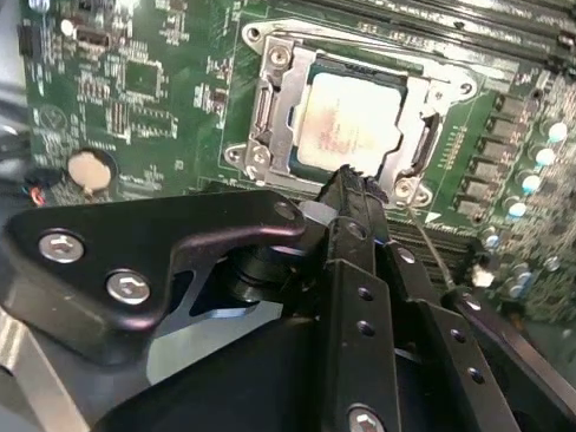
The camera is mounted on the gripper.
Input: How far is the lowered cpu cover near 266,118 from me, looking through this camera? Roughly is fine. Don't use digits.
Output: Two hundred eight millimetres
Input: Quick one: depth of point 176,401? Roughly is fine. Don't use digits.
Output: Sixty-two millimetres
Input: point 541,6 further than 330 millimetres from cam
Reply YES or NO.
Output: NO
